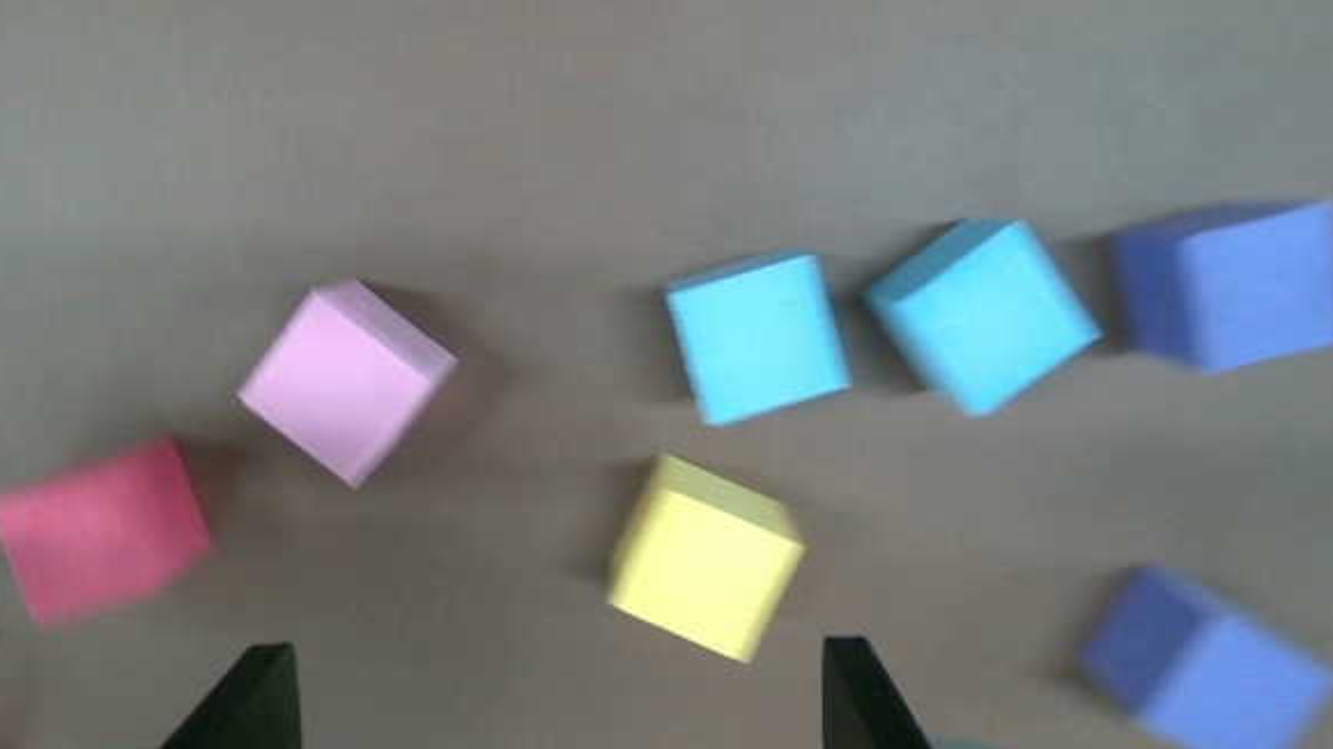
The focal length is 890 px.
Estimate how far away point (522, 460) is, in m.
0.448
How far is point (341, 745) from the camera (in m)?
0.473
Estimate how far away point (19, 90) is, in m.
0.430
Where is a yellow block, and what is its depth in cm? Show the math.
Pixel: (706, 561)
Endpoints: (673, 632), (738, 485)
Span in the image = sqrt((738 - 673)^2 + (632 - 485)^2) = 161 px
Physical span ≈ 7.5 cm
Distance from the camera = focal length * physical span / span in the image = 890 * 7.5 / 161 = 41.5 cm
